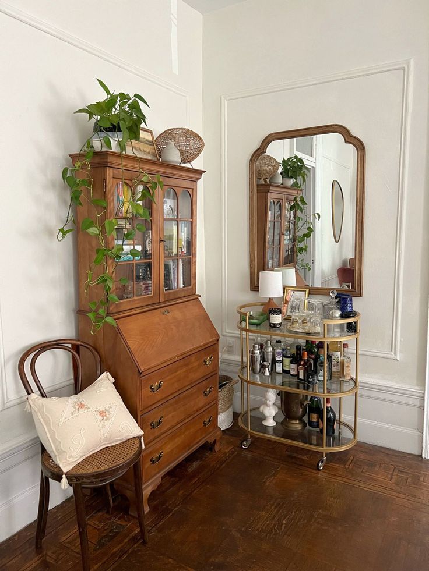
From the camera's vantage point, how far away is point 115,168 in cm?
226

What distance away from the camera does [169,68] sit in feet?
10.4

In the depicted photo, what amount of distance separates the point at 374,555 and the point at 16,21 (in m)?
2.97

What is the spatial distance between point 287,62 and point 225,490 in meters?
2.82

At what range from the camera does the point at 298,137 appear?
124 inches

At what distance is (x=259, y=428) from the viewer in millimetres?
3125

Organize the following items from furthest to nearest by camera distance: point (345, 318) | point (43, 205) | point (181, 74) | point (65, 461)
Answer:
point (181, 74), point (345, 318), point (43, 205), point (65, 461)

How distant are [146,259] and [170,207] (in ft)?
1.28

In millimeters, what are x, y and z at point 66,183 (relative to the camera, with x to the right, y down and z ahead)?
(-775, -535, 2367)

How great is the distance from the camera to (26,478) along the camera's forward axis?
228 cm

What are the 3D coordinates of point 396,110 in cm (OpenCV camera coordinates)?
(113, -109, 279)

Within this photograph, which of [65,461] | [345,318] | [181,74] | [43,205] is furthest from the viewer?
[181,74]

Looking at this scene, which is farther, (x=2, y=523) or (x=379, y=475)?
(x=379, y=475)

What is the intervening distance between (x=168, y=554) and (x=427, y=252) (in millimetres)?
2216

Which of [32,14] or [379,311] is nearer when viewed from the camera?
[32,14]

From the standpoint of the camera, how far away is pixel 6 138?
6.89ft

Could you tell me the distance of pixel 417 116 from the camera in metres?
2.73

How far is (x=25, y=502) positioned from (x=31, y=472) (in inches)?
5.5

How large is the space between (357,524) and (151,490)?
1066 millimetres

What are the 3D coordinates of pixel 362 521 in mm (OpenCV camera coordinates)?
(755, 1201, 2295)

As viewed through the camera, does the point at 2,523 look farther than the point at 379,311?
No

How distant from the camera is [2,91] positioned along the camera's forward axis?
206cm

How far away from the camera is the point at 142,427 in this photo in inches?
91.3
